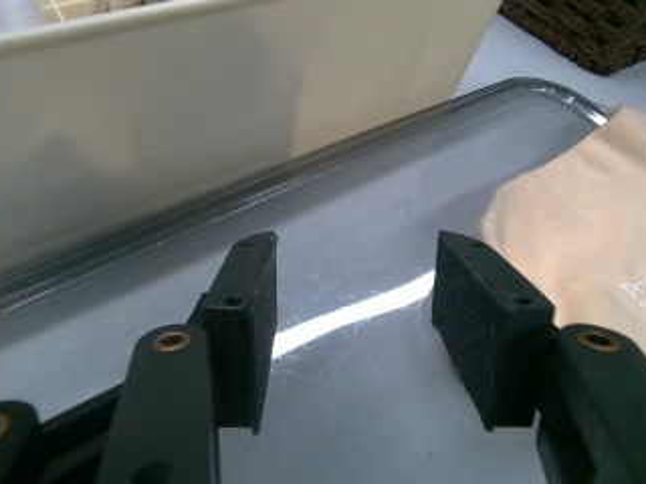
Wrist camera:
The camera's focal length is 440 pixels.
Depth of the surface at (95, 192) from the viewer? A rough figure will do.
13 centimeters.
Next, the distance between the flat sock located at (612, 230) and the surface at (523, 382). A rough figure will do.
13 centimeters.
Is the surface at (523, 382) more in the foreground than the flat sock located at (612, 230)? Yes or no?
Yes.
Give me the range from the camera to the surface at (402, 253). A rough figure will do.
16 centimeters.
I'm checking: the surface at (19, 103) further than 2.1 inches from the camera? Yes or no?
Yes.
